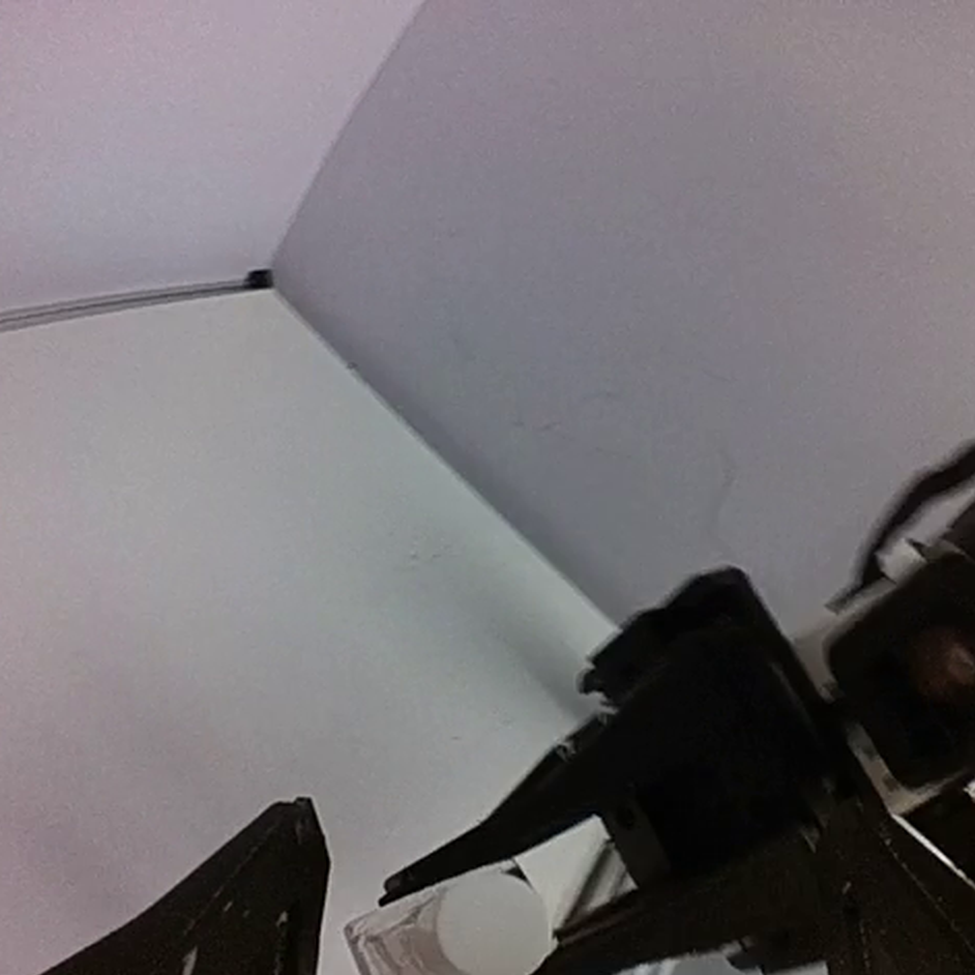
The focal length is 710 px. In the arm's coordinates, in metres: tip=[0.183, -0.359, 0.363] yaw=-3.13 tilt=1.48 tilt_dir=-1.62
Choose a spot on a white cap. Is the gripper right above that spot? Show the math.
White cap: at (495, 930)
Going straight down, the gripper lands at: (489, 897)
Gap right in the picture ~ 0.003 m
Gap up in the picture ~ -0.005 m
Picture right, in the arm's axes = (cos(yaw), sin(yaw)) = (cos(-3.13), sin(-3.13)) = (-1.000, -0.012)
Picture up, in the arm's axes = (-sin(yaw), cos(yaw)) = (0.012, -1.000)
Move = gap right * picture right + gap up * picture up = 0.003 * (-1.000, -0.012) + (-0.005) * (0.012, -1.000) = (-0.003, 0.005) m
Target = tip + move = (0.183, -0.359) + (-0.003, 0.005) = (0.180, -0.354) m
Distance to move = sqrt((-0.003)**2 + 0.005**2) = 0.006 m
Lined up (within 0.02 m)? 0.006 < 0.02, so yes
